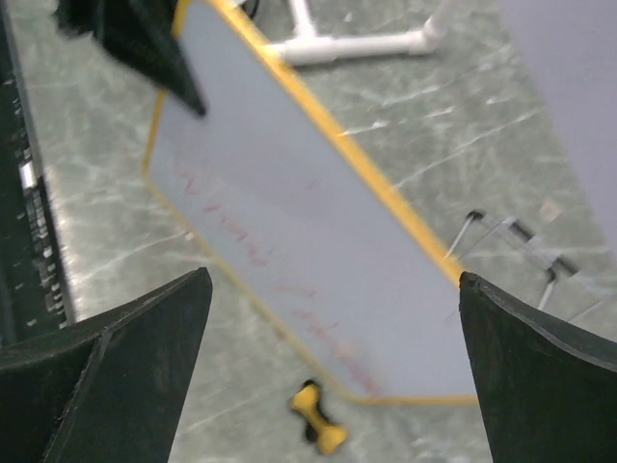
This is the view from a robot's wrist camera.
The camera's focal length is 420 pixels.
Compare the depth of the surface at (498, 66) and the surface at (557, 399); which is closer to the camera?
The surface at (557, 399) is nearer.
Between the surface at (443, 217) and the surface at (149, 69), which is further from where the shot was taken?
I'd go with the surface at (443, 217).
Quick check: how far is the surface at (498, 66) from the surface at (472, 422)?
Roughly 21.1 in.
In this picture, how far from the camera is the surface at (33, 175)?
Its depth is about 20.0 in.
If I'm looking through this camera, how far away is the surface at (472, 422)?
The surface at (472, 422) sits about 19.9 in away.
